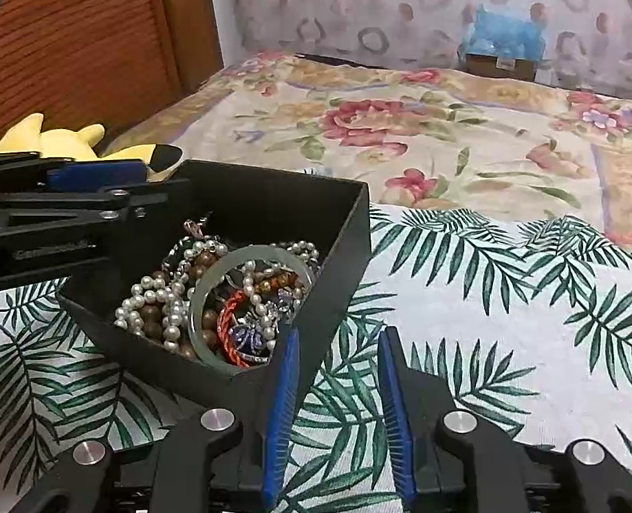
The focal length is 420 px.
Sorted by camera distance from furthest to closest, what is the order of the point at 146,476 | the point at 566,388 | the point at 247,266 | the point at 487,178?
the point at 487,178, the point at 247,266, the point at 566,388, the point at 146,476

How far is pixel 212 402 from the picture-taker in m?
0.189

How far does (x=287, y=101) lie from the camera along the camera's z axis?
1.180 metres

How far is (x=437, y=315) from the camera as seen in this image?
227mm

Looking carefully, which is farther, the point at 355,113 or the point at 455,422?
the point at 355,113

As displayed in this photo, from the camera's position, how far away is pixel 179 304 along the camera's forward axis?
228 millimetres

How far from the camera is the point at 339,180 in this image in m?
0.228

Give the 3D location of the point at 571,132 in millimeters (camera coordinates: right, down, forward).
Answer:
(656, -316, 913)

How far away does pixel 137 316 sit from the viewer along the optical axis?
225 millimetres

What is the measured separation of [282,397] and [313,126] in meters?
1.022

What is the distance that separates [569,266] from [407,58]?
6.261 feet

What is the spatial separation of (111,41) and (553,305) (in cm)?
124.6

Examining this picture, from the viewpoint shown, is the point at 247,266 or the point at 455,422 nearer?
the point at 455,422

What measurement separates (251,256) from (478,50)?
1810 millimetres

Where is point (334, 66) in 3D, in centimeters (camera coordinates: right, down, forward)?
(5.7, -63.5, 131.6)

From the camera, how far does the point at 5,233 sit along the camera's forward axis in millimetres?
102

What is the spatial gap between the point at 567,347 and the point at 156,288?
0.239 m

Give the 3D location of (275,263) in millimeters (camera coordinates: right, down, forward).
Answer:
(-22, 4, 229)

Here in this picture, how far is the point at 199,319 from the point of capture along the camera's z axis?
8.53 inches

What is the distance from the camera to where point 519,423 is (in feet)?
0.568

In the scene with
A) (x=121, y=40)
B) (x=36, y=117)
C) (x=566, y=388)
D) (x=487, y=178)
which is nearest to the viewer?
(x=566, y=388)

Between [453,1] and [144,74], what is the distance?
1.363 metres

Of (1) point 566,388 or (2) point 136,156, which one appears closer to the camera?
(1) point 566,388
